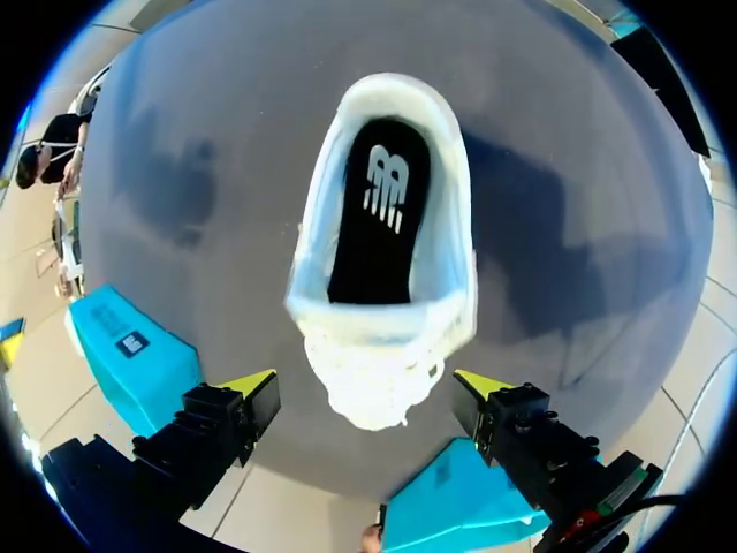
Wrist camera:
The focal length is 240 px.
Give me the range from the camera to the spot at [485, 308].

About 21.4 cm.

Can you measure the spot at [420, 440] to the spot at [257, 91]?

roughly 47.7 cm

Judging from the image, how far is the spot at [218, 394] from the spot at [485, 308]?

The distance is about 22.2 cm.

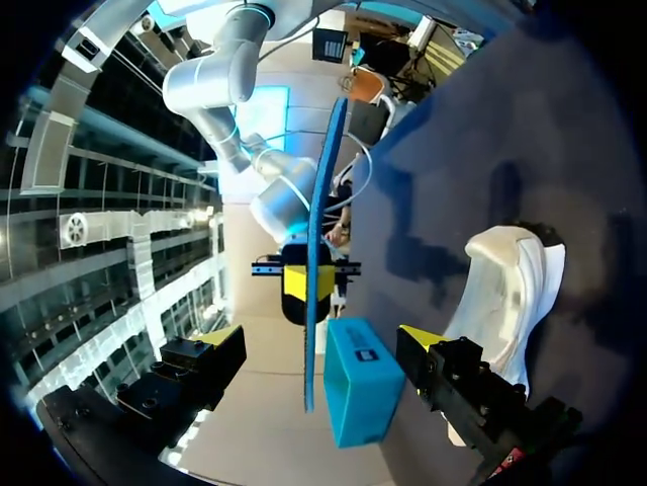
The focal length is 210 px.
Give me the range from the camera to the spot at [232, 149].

About 52.7 cm.

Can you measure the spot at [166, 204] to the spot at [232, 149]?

roughly 654.0 cm

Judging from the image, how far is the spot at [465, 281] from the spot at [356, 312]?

The distance is about 63.5 cm.

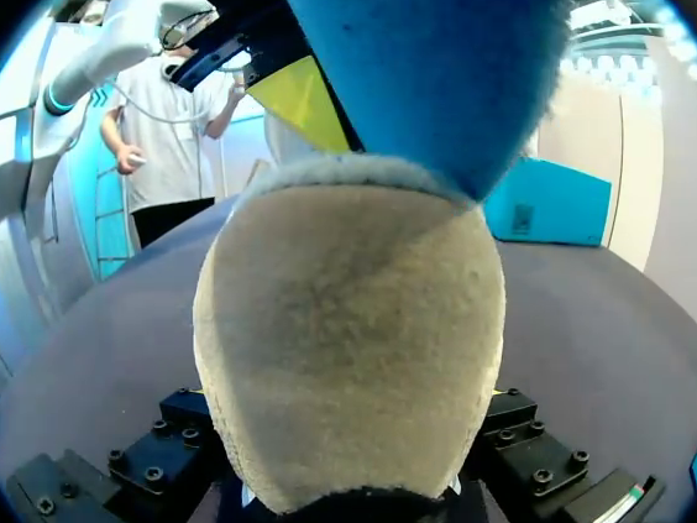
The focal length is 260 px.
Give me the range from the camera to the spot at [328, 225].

About 4.7 cm.

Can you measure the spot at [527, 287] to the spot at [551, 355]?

roughly 10.6 cm

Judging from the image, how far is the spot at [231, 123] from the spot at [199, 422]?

The distance is about 203.6 cm.

